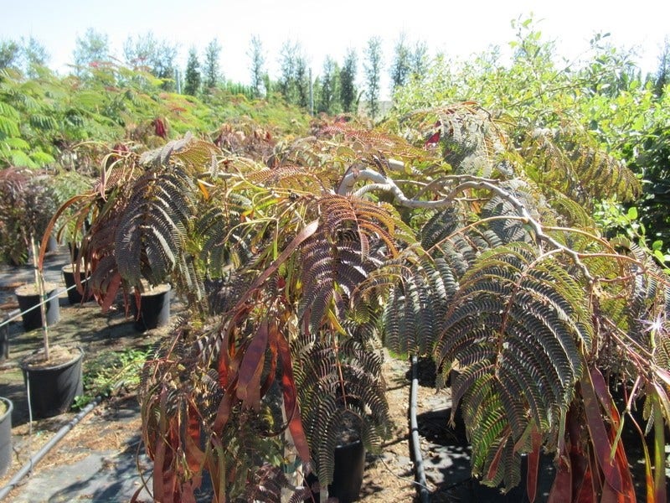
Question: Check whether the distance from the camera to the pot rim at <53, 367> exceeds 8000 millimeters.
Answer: nope

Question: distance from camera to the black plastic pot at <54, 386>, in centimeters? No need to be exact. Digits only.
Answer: 398

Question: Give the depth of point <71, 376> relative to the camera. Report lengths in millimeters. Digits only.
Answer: 4068

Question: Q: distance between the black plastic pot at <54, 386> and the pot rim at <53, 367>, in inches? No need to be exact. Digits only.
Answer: 4

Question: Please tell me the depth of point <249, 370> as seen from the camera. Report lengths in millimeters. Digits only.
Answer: 1865

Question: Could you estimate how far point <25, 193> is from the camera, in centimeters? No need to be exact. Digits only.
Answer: 459

